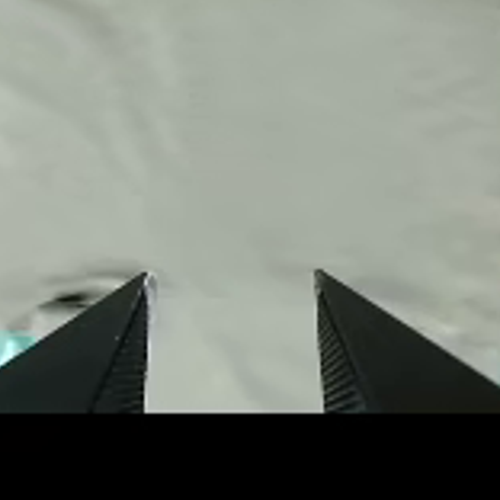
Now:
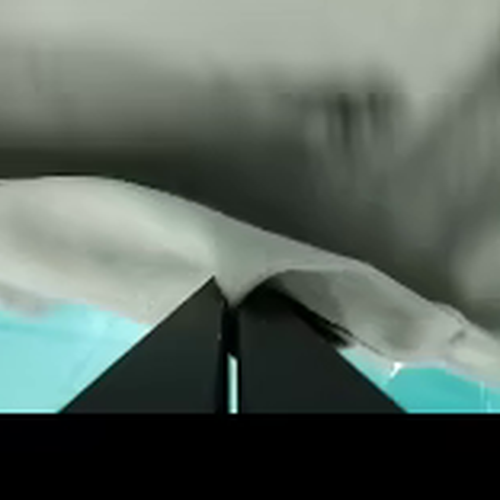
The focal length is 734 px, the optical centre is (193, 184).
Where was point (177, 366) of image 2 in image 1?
on the gripper
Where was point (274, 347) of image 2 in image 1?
on the gripper
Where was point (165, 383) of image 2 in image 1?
on the gripper
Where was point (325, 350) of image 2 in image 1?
on the gripper
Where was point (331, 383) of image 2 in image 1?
on the gripper
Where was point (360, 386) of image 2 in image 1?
on the gripper
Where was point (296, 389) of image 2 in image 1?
on the gripper
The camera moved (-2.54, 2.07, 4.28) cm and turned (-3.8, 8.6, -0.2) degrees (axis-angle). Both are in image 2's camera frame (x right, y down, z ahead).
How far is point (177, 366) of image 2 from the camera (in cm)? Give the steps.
In image 1: it moves with the camera, so can't triangulate
Depth by eye ≈ 11.8 cm
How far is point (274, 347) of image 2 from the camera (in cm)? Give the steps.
In image 1: it moves with the camera, so can't triangulate
Depth by eye ≈ 12.6 cm
